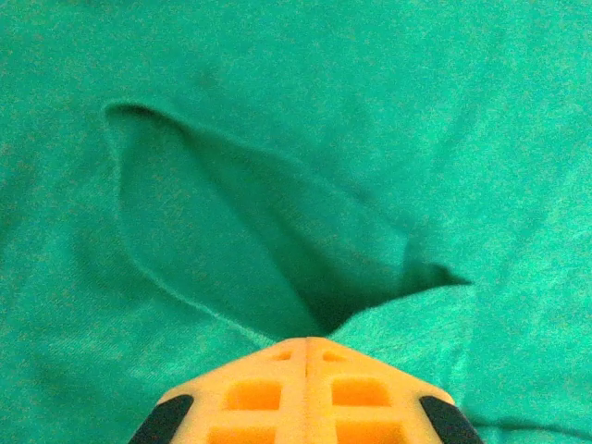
Prompt: How far must I push the gripper forward so the fingertips line up with the green cloth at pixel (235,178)?
Response: 5.6 cm

Prompt: Check: the green cloth lies to the left of the end effector? True or false?
Response: true

Prompt: To have my jaws aim straight at the green cloth, which way in my camera view: up or down?
Response: up

